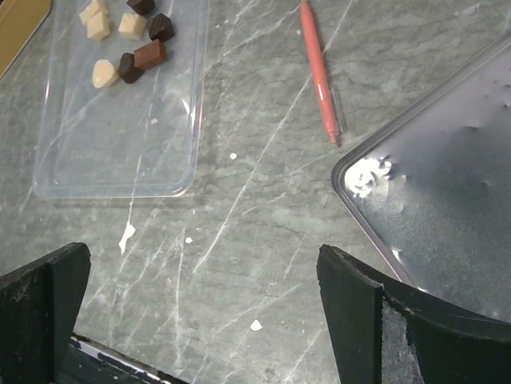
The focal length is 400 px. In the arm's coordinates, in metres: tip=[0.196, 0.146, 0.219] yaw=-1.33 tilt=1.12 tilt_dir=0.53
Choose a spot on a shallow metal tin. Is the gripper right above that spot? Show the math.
Shallow metal tin: pixel (468, 186)
Going straight down, the gripper lands at: (342, 262)
Error right in the picture ≈ 0.094 m
Error up in the picture ≈ 0.054 m
Picture right, in the arm's axes = (cos(yaw), sin(yaw)) = (cos(-1.33), sin(-1.33)) = (0.238, -0.971)
Picture up, in the arm's axes = (-sin(yaw), cos(yaw)) = (0.971, 0.238)
Move = error right * picture right + error up * picture up = 0.094 * (0.238, -0.971) + 0.054 * (0.971, 0.238) = (0.075, -0.078) m
Target = tip + move = (0.196, 0.146) + (0.075, -0.078) = (0.271, 0.068) m
Length of the move = sqrt(0.075^2 + (-0.078)^2) = 0.108 m
Lined up (within 0.02 m)? 0.108 >= 0.02, so no
